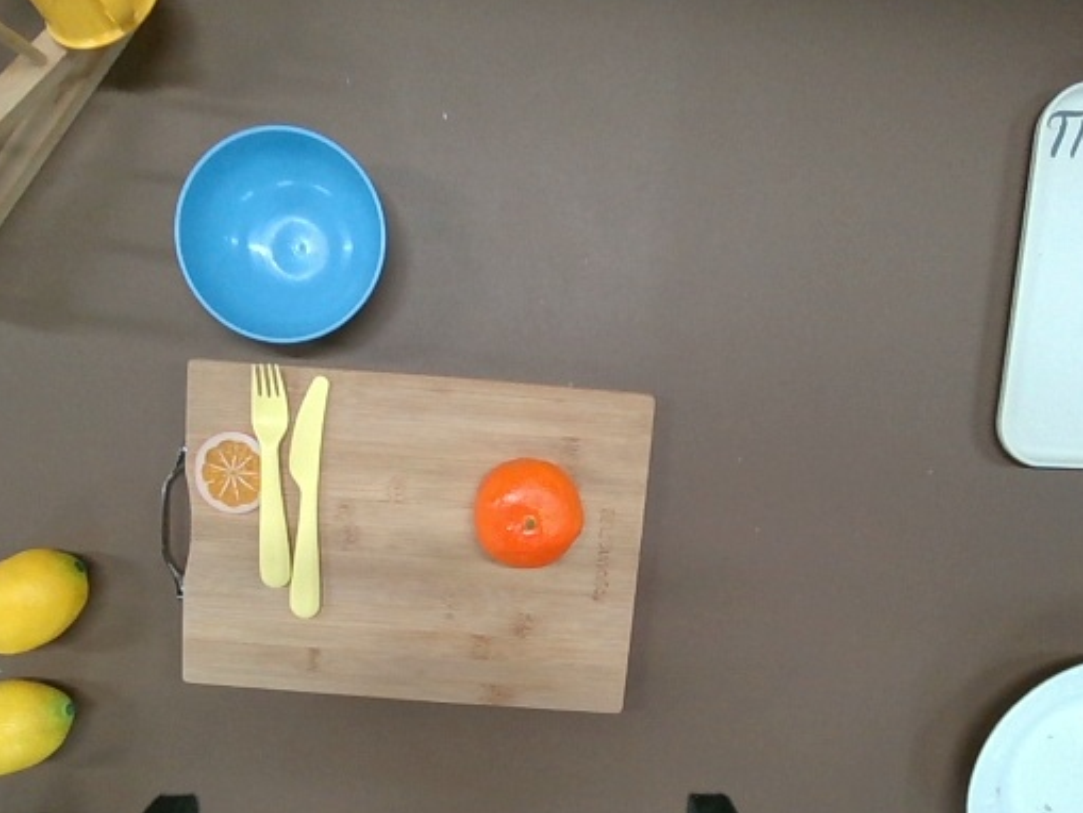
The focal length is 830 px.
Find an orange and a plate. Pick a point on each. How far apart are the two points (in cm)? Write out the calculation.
Orange: pixel (526, 507), depth ≈ 53.7 cm
Plate: pixel (1071, 784), depth ≈ 63.7 cm
Offset across the image ≈ 48.0 cm
Depth offset = 63.7 - 53.7 = 10.0 cm
Total distance = √(offset across the image² + depth offset²) = √(48.0² + 10.0²) = 49.0 cm
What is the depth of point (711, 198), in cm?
57.7
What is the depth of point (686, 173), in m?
0.574
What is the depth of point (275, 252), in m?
0.565
